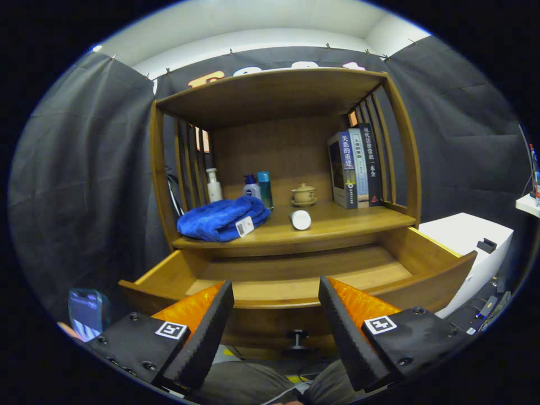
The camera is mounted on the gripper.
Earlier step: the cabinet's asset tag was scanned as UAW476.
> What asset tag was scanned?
UAW476
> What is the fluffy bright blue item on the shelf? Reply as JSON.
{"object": "towel"}
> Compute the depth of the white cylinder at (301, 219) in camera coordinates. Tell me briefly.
The depth of the white cylinder at (301, 219) is 0.366 m.
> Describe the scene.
A wooden cabinet with an open drawer stands in front of black curtains. Its shelf holds a cloth, some bottles, a lidded pot, a small white cylinder and upright books. Two black and orange gripper fingers reach in from the bottom of the view.
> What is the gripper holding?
Nothing
